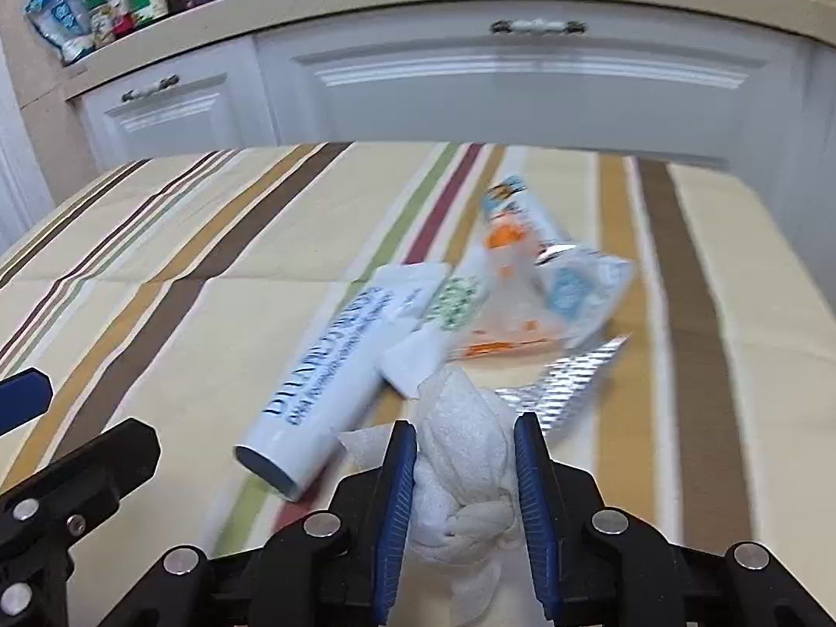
Does the white tube seen at [331, 385] measure less than 0.043 metres from side to side? True or false?
Answer: True.
How far does the camera sit from the white tissue seen at [463, 518]?
Answer: 0.10 metres.
In three-dimensional space, how far apart are the white tube seen at [331, 385] and the foil wrapper seen at [566, 385]?
Answer: 0.08 metres.
At what distance from the camera does the white tube seen at [331, 385] appear?
Answer: 0.16 metres.
